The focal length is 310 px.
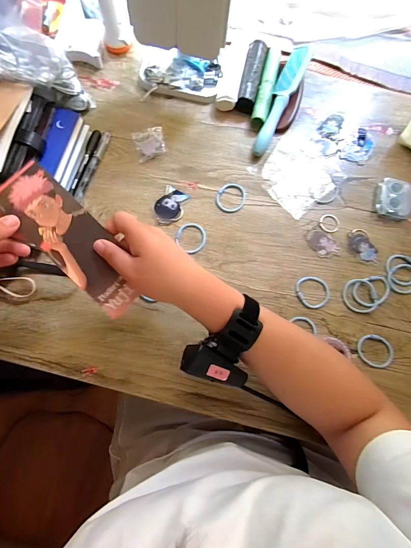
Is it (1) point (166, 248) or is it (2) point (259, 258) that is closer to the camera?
(1) point (166, 248)

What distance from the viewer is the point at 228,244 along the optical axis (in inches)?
18.60

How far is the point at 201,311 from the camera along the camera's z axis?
32.3cm

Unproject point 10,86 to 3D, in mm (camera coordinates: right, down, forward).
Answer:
(-275, -265, 442)

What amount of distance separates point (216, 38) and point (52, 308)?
448 mm

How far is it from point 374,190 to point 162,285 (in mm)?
394

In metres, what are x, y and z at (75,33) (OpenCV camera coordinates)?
(-0.225, -0.415, 0.539)

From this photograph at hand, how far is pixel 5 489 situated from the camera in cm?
102.5

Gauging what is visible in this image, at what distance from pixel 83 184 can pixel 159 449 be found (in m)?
0.434

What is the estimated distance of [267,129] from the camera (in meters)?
0.504

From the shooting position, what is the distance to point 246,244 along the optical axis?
18.71 inches

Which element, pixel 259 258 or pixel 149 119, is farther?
pixel 149 119

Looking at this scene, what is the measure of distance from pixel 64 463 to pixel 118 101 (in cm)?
116.0

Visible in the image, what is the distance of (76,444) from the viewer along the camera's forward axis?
3.619ft

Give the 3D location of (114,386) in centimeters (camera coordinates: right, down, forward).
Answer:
(-12.1, 15.0, 41.4)

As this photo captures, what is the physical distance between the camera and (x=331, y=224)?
487mm

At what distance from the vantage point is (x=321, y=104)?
0.544 meters

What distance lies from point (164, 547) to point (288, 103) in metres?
0.589

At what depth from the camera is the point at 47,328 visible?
428 millimetres

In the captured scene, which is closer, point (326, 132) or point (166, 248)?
point (166, 248)

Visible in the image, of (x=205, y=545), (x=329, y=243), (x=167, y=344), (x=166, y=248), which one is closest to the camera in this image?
(x=205, y=545)

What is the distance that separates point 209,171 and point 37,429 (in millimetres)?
1076

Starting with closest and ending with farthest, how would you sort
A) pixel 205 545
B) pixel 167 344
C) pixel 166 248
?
1. pixel 205 545
2. pixel 166 248
3. pixel 167 344
